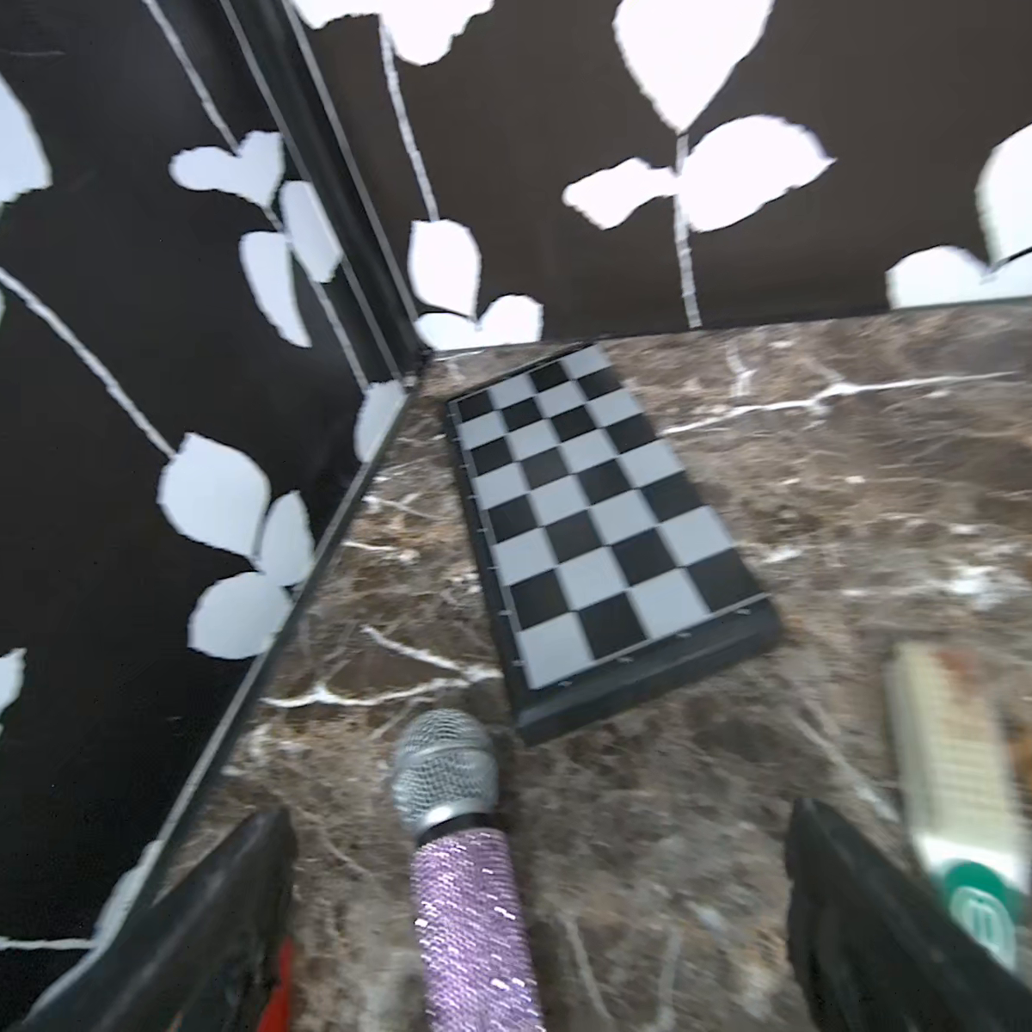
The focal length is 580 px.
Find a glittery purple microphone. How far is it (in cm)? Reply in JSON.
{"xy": [464, 876], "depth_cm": 22.8}
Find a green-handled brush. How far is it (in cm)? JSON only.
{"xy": [957, 777], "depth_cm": 22.2}
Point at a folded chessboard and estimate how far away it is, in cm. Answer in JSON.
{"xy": [593, 527], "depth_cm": 34.5}
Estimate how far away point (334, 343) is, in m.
0.526
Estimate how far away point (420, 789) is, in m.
0.251
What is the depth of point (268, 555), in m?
0.448
